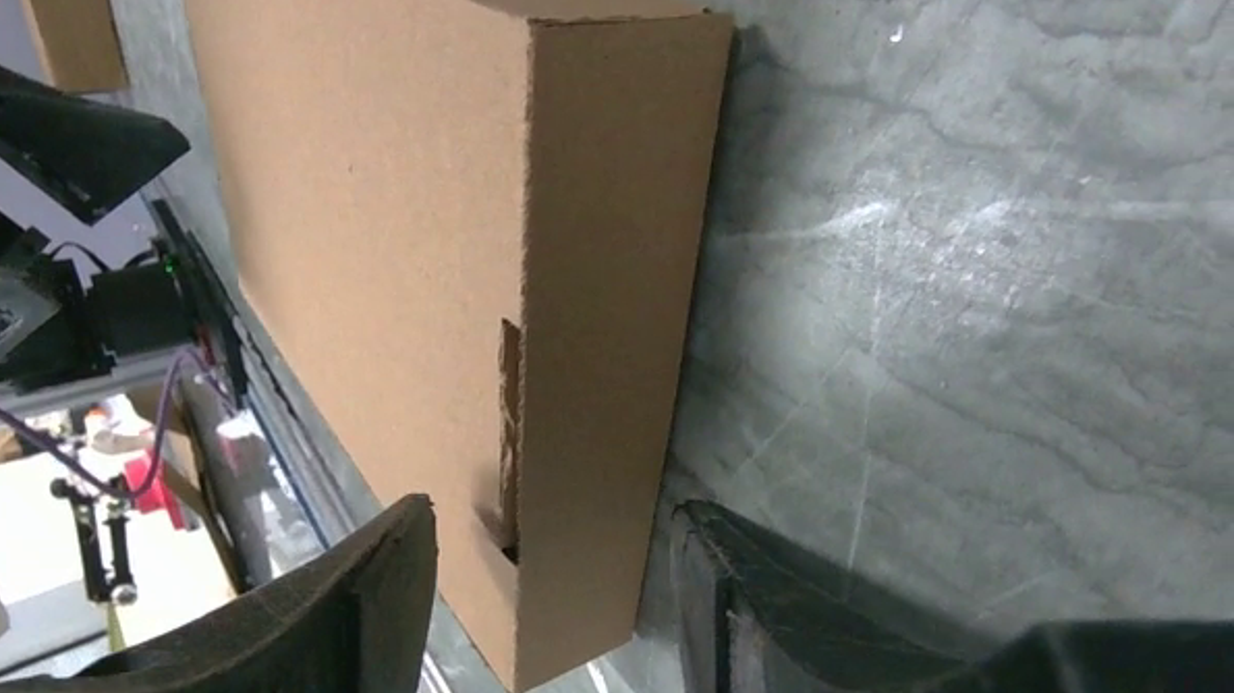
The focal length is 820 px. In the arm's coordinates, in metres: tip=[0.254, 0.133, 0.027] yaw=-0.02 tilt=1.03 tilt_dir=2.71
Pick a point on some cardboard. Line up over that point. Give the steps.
Cardboard: pixel (461, 119)
Where the gripper would land: (569, 505)
Error right in the image: about -0.010 m
Error up in the image: about 0.068 m
Image right, in the arm's axes = (cos(yaw), sin(yaw)) = (cos(-0.02), sin(-0.02)) = (1.000, -0.020)
Image up, in the arm's axes = (-sin(yaw), cos(yaw)) = (0.020, 1.000)
Move = error right * image right + error up * image up = -0.010 * (1.000, -0.020) + 0.068 * (0.020, 1.000) = (-0.009, 0.068) m
Goal = tip + move = (0.254, 0.133) + (-0.009, 0.068) = (0.245, 0.201) m
Length of the move = sqrt((-0.009)^2 + 0.068^2) = 0.069 m
Already lined up (within 0.02 m)? 0.069 >= 0.02, so no
